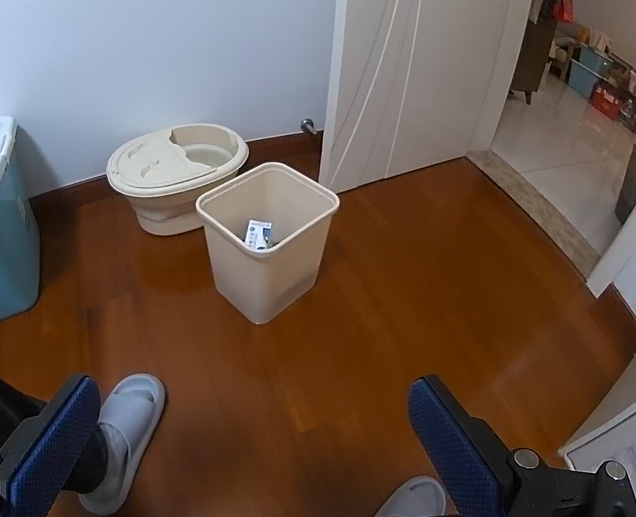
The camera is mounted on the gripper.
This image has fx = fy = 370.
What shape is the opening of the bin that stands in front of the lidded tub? The opening is a square with rounded corners.
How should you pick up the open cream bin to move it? Grip the rim and keep it upright.
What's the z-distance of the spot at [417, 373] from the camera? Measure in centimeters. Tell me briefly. From the lens, the spot at [417, 373] is about 79.4 centimeters away.
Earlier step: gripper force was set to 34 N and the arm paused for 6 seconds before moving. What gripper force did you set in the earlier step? The gripper force was set to 34 N.
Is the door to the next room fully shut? No, the door is standing open.
